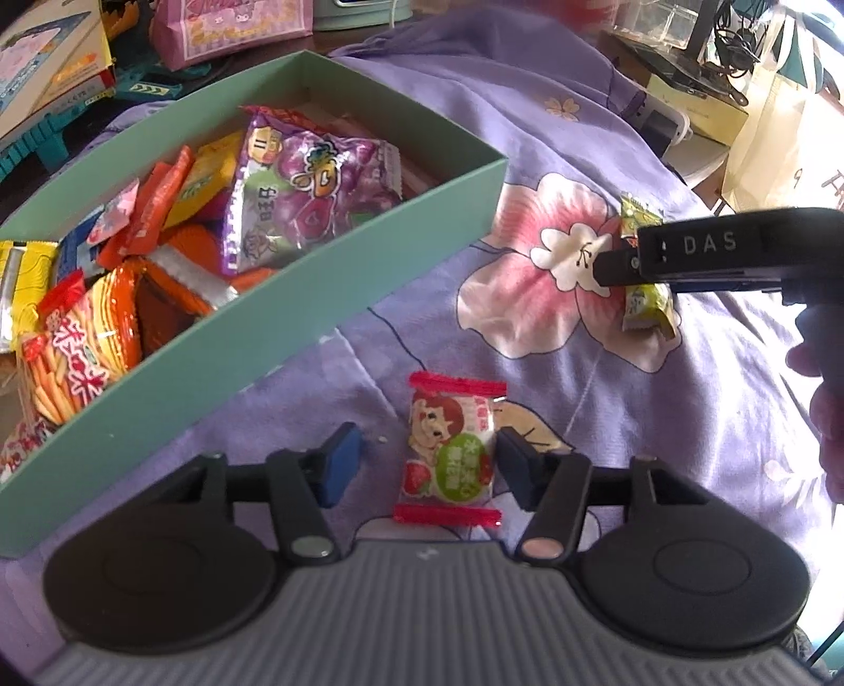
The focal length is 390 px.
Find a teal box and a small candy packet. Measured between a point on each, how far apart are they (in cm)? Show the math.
Teal box: at (274, 320), depth ≈ 16.0 cm
Small candy packet: at (447, 484), depth ≈ 14.1 cm
Offset in the image plane ≈ 9.6 cm
Depth offset = 16.0 − 14.1 = 1.9 cm
Straight-line distance = √(offset in the image plane² + depth offset²) = √(9.6² + 1.9²) = 9.8 cm
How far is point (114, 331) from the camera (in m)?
0.15
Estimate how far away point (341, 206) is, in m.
0.21
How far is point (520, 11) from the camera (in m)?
0.36
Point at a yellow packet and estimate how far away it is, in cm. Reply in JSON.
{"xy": [212, 172], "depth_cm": 21.0}
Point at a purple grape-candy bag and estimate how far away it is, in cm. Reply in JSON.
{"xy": [303, 187], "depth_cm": 18.7}
